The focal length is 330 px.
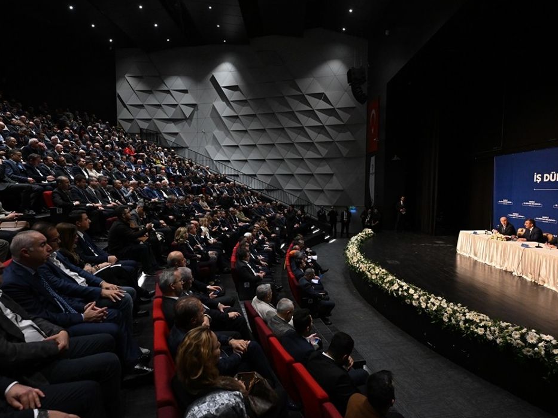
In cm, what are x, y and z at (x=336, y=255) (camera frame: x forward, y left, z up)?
(1097, -193, -154)

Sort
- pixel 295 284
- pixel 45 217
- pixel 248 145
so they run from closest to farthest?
1. pixel 45 217
2. pixel 295 284
3. pixel 248 145

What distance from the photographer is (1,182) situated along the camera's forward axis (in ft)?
16.2

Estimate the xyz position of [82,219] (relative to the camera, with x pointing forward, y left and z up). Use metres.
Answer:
(3.78, 2.22, -0.11)

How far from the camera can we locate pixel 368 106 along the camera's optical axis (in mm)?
14962

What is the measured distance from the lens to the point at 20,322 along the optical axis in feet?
6.29

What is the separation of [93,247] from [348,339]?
10.7ft

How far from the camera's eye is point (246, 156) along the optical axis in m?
17.6

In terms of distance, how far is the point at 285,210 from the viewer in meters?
14.8

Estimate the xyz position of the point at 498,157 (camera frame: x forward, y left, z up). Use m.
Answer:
(9.16, -6.23, 1.46)

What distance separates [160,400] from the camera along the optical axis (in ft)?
5.35

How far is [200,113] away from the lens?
17808 mm

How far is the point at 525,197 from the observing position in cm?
804

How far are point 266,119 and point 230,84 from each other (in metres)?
2.60

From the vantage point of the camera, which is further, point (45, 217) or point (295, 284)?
point (295, 284)

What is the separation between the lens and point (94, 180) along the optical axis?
658cm

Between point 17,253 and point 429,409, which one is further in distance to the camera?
point 429,409

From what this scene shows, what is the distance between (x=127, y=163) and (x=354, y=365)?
10.3 metres

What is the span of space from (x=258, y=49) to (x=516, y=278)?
15.3 m

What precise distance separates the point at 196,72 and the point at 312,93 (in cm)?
639

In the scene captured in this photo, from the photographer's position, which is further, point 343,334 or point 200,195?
point 200,195

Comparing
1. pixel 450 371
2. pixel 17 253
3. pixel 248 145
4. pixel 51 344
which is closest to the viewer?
pixel 51 344

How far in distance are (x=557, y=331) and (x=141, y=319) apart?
464cm
